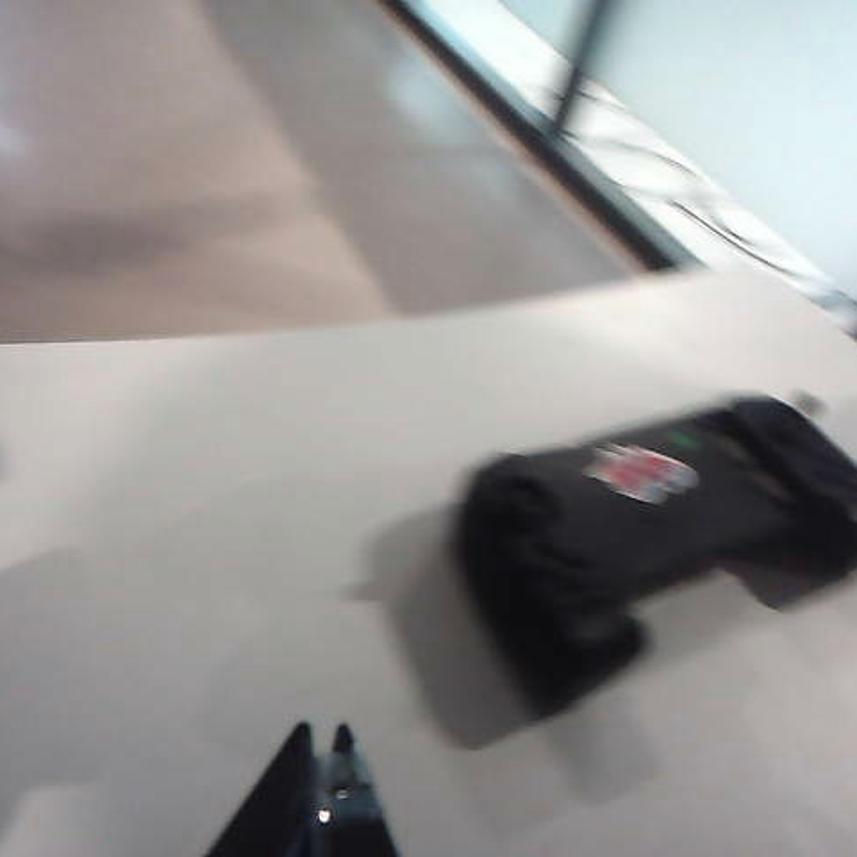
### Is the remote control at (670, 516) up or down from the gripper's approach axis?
down

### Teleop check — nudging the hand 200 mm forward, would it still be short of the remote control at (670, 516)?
yep

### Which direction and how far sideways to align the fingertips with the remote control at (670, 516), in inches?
5.4 in right

